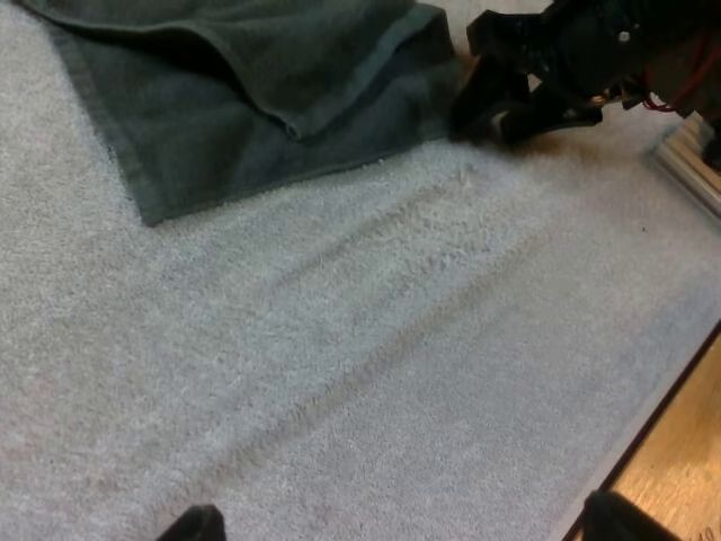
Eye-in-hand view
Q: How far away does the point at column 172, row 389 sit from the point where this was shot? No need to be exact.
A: 322 millimeters
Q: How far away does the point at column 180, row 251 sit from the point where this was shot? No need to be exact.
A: 355 millimeters
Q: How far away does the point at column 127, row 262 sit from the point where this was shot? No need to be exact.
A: 342 millimeters
